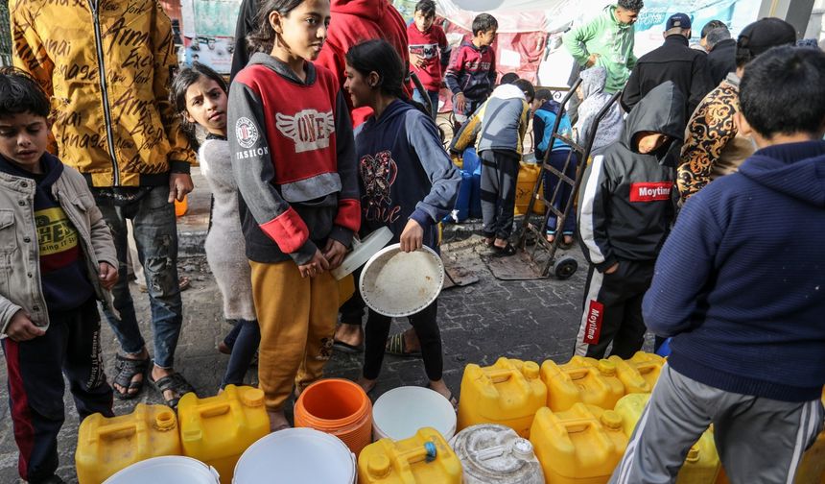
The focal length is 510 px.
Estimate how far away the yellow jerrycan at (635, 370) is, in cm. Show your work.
Edges: (604, 360), (665, 360)
True size ≈ 31.4 cm
Apparent size = 665 - 604 = 61 px
Distance from the camera = focal length × true size / apparent size = 510 × 31.4 / 61 = 262.5 cm
